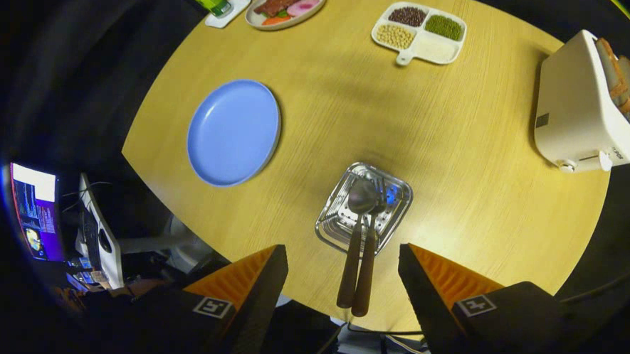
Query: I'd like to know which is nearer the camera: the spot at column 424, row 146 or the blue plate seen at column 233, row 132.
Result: the spot at column 424, row 146
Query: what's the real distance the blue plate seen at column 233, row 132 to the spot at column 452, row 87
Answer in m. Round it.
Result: 0.38 meters
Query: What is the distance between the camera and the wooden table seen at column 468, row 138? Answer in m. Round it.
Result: 0.27 meters
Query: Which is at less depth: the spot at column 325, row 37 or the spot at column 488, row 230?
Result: the spot at column 488, row 230
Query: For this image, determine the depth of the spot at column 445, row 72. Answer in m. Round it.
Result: 0.29 meters
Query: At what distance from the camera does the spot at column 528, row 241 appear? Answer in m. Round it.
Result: 0.22 meters
